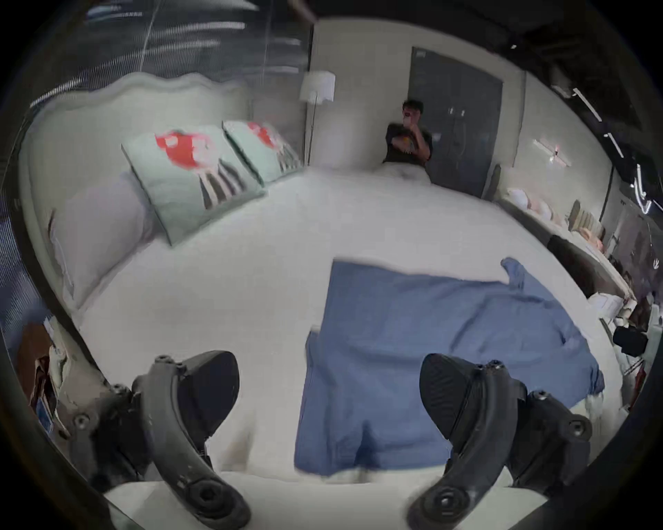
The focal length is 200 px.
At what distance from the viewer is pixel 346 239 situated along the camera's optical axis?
46.2 cm

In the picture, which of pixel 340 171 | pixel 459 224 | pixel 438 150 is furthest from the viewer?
pixel 438 150

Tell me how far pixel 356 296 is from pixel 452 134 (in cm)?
304.6

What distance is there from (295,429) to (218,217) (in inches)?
21.87

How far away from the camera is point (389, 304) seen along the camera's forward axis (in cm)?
30.9

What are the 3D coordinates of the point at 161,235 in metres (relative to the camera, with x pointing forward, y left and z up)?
(0.433, 0.501, 0.086)

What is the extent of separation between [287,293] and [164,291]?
0.804 feet

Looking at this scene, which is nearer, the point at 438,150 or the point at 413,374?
the point at 413,374

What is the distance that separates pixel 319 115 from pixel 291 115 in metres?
0.535

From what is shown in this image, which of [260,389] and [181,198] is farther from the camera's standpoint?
[181,198]

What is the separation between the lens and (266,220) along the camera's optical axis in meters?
0.524

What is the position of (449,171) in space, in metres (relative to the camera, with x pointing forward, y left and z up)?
(2.358, -1.727, 1.383)

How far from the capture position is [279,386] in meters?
0.195

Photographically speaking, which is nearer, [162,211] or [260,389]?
[260,389]

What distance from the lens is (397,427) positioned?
0.523 feet

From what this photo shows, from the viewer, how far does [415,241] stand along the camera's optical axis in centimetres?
48.4

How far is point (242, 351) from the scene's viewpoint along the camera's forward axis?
0.735 ft

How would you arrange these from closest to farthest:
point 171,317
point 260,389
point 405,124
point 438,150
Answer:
point 260,389 → point 171,317 → point 405,124 → point 438,150

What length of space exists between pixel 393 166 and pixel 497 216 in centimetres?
92.3

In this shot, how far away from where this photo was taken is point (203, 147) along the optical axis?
47.4cm

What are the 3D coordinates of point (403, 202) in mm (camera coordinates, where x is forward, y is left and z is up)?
(754, -296, 257)

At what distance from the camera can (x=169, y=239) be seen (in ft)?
1.285

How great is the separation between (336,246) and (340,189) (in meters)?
0.478
